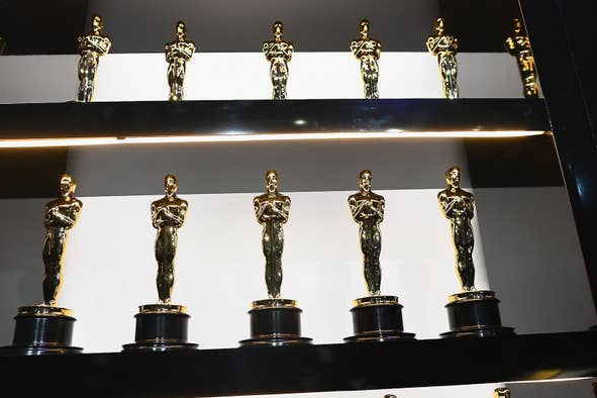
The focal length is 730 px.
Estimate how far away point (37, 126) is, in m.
1.297
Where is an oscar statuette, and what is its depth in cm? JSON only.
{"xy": [48, 315], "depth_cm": 128.8}
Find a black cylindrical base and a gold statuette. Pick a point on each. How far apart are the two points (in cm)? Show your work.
Black cylindrical base: at (41, 335), depth ~ 127.7 cm
Gold statuette: at (58, 236), depth ~ 136.9 cm
Gap in the image plane ~ 16.9 cm
Depth gap = 136.9 - 127.7 = 9.2 cm
Distance = sqrt(gap in the image plane**2 + depth gap**2) = sqrt(16.9**2 + 9.2**2) = 19.2 cm
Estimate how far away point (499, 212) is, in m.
1.632
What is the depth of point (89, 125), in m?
1.305
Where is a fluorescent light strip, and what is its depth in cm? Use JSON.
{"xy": [220, 138], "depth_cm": 133.4}
